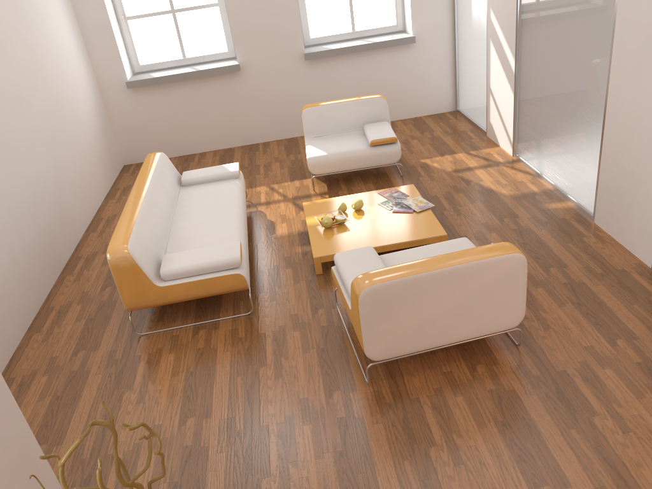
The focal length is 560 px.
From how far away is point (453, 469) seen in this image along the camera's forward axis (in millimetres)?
2556

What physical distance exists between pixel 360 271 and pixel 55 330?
7.44 feet

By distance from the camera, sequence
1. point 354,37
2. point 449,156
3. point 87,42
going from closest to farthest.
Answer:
point 449,156, point 87,42, point 354,37

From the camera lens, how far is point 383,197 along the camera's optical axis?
4853 millimetres

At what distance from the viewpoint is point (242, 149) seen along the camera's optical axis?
7.00 metres

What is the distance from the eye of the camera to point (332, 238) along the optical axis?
4323mm

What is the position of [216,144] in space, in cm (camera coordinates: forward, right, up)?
(710, -137, 126)

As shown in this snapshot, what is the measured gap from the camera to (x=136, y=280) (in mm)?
3591

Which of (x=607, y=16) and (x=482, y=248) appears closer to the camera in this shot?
(x=482, y=248)

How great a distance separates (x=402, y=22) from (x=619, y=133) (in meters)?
3.94

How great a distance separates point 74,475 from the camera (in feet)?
9.24

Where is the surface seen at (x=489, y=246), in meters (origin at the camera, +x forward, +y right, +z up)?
(2.94, 0.85, -0.01)

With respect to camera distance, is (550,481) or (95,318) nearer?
(550,481)

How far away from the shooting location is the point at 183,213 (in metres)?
4.58

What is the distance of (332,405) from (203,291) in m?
1.23

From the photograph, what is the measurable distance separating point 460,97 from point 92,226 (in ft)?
14.9

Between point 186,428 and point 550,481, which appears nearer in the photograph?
point 550,481

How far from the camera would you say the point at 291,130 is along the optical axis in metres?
7.13

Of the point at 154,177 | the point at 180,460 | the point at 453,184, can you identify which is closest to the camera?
the point at 180,460

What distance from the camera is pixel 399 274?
111 inches

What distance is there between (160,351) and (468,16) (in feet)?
16.2

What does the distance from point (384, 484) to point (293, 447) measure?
50 centimetres

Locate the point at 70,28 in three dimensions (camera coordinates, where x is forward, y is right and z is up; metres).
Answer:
(6.01, -2.72, 2.29)
